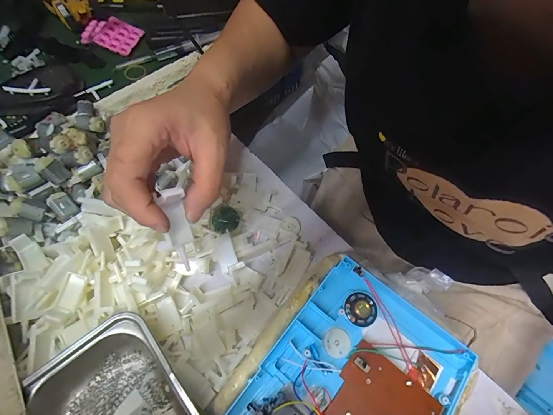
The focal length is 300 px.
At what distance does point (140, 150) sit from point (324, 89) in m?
0.593

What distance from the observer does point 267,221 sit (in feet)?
1.088

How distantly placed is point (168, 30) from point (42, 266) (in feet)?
1.204

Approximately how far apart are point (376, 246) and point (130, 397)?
315 millimetres

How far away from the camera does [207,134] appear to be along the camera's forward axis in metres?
0.209

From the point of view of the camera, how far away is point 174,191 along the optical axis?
0.654 feet

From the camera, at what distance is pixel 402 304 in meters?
0.271

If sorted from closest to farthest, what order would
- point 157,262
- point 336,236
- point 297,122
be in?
point 157,262
point 336,236
point 297,122

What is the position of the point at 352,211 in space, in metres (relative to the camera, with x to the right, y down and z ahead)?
(0.111, 0.005, 0.431)

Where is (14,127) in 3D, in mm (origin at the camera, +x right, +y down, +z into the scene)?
(-326, -100, 370)

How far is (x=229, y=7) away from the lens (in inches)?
24.08

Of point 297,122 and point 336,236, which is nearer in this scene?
point 336,236

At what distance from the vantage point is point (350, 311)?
258mm

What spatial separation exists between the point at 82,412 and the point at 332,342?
213 millimetres

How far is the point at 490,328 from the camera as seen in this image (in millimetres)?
348

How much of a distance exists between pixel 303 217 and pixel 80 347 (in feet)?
0.773

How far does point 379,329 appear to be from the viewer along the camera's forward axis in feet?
0.851

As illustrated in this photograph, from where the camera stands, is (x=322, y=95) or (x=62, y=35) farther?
(x=322, y=95)

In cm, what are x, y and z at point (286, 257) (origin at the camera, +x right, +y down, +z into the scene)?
(1.0, 5.2, 31.0)

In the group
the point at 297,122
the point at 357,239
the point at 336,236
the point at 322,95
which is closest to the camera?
the point at 336,236

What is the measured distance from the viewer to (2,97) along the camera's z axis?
1.255 feet

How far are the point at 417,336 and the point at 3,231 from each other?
1.269 ft

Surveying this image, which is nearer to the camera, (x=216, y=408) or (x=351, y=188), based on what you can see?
(x=216, y=408)
